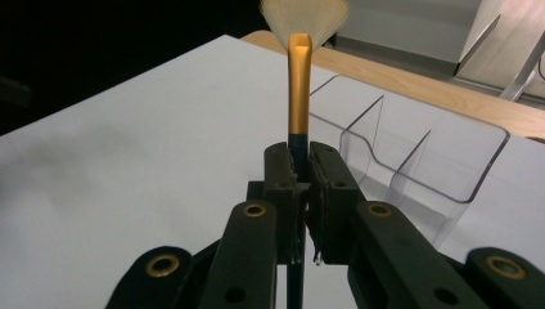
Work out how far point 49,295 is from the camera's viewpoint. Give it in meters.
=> 0.231 meters.
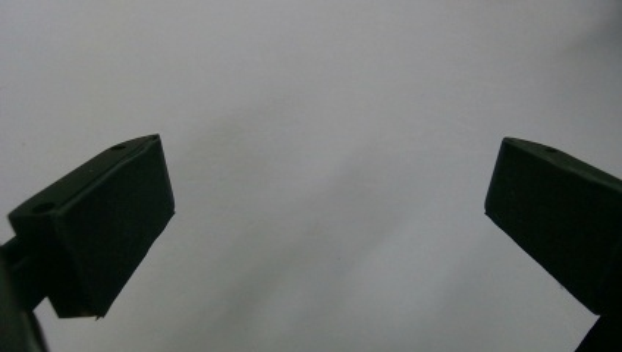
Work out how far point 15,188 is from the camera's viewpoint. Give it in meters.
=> 0.171 meters.
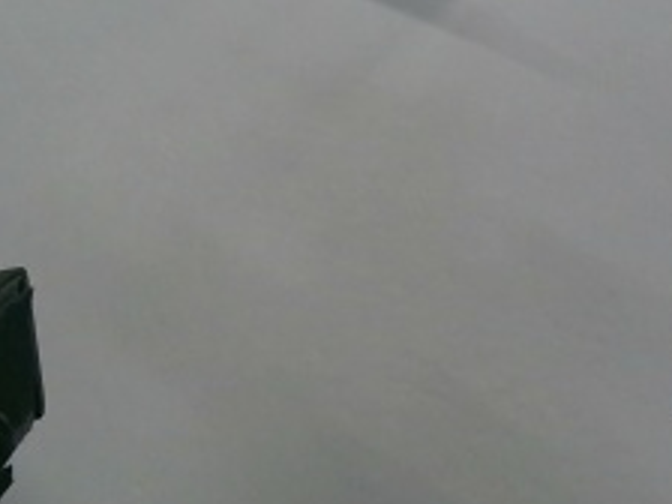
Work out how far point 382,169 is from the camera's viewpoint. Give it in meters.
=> 0.213 meters.
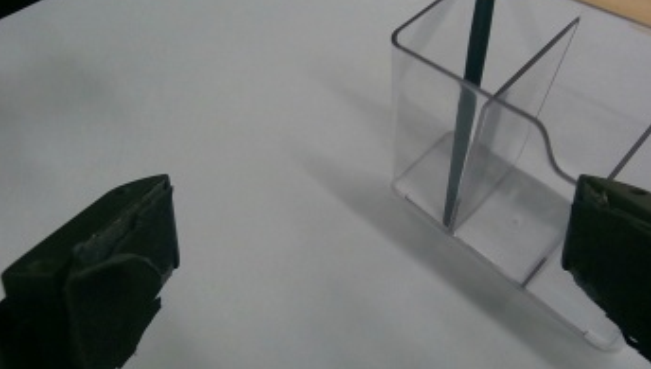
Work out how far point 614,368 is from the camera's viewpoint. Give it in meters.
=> 0.172 meters.
